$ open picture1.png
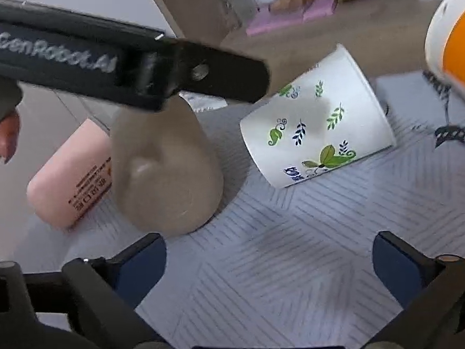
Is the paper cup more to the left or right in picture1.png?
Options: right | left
right
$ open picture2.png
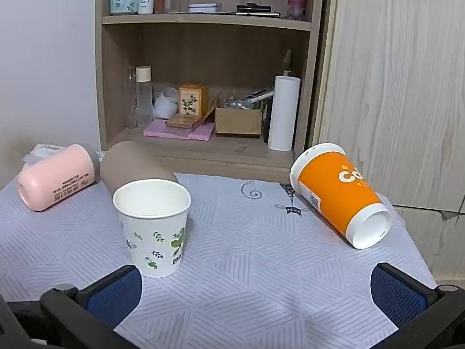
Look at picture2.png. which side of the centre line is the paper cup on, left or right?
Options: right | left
left
